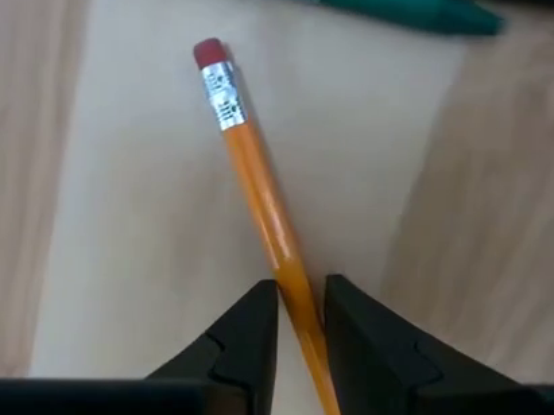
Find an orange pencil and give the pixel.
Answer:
(258, 208)

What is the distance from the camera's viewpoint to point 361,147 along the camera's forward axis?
88 mm

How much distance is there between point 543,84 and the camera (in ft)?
0.262

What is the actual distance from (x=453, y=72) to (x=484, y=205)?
0.085ft

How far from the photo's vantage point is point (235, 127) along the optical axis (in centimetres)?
9.0

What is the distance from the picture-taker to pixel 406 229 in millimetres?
90

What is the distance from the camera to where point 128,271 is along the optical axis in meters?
0.108

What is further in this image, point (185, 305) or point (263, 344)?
point (185, 305)

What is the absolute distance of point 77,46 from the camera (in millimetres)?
97

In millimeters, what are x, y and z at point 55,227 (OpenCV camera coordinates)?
(-57, 5, 110)

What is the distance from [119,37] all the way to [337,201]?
5.9 centimetres

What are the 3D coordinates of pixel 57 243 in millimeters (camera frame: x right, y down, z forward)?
(-58, 9, 112)

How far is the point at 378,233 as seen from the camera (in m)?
0.092

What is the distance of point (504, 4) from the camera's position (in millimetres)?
79

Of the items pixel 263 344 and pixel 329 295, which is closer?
pixel 263 344

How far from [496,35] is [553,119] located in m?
0.018

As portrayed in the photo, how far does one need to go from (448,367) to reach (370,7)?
0.063 meters
